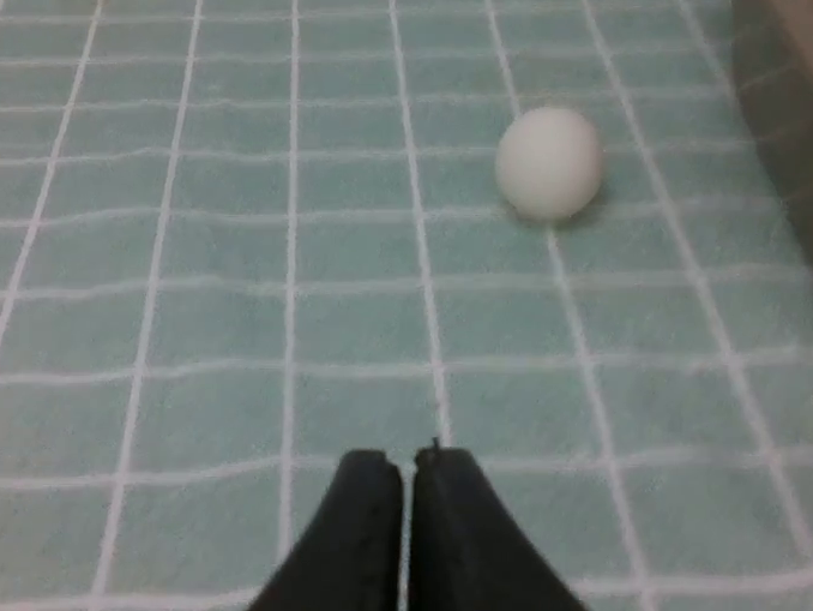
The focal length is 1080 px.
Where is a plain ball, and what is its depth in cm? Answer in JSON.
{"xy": [550, 144], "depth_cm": 38.4}
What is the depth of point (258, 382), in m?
0.339
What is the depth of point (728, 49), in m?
0.503
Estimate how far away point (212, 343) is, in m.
0.351
